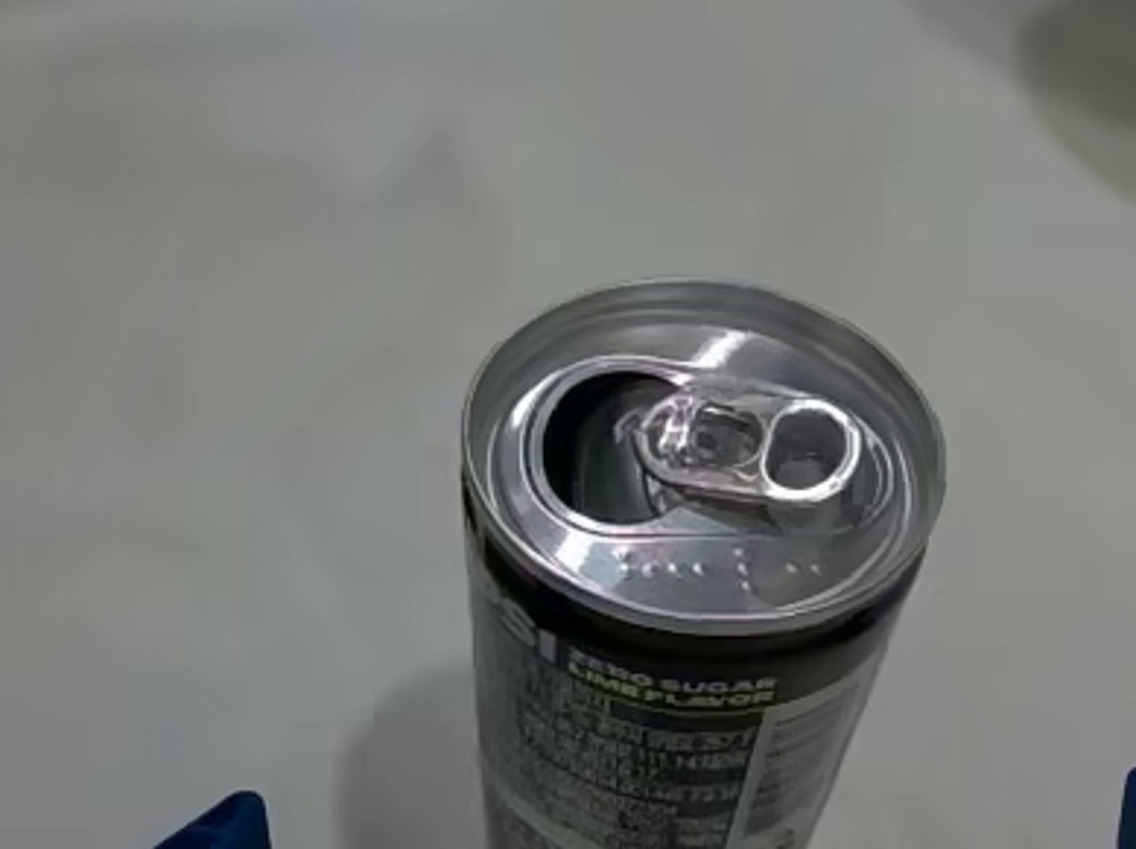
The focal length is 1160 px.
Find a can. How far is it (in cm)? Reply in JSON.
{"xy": [684, 570], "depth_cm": 11.3}
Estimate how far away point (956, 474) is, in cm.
27.1
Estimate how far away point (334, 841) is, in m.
0.193
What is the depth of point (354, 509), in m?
0.243
